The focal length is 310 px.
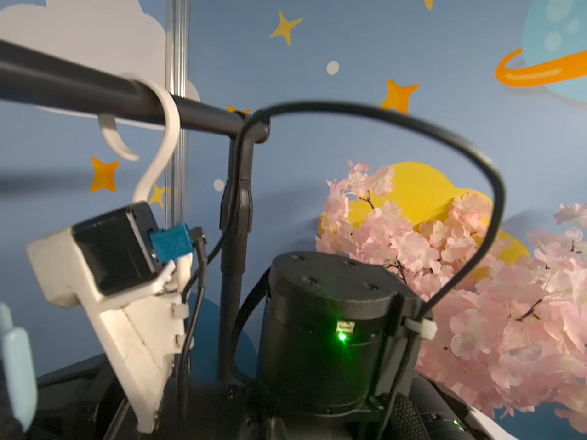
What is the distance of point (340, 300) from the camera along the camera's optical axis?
0.395ft

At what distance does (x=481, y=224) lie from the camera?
0.540 meters

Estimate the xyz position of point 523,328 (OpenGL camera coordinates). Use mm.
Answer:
(213, -96, -302)

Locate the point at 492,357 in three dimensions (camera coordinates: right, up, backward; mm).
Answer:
(194, -127, -312)

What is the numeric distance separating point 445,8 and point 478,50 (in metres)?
0.080

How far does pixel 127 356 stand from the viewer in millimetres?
123

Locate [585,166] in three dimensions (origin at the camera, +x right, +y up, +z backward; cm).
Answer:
(43.4, 7.1, -51.6)

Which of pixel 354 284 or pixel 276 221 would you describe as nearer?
pixel 354 284

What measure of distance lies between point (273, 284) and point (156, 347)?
6.3cm

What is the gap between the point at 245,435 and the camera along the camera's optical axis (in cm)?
13.8

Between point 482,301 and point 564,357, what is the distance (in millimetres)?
73

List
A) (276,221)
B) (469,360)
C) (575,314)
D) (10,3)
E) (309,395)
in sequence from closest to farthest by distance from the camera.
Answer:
(309,395) < (575,314) < (469,360) < (10,3) < (276,221)

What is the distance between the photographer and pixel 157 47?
598 millimetres

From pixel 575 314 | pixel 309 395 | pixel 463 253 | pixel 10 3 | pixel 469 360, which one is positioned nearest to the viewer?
pixel 309 395

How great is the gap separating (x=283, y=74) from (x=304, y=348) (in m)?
0.573

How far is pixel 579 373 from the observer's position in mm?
278

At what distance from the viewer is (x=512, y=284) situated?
1.079ft

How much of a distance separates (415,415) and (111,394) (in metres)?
0.142

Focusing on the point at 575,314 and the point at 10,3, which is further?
the point at 10,3

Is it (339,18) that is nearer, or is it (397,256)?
(397,256)

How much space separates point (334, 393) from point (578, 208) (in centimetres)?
51.1

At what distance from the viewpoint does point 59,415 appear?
12.0cm

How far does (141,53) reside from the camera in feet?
1.836
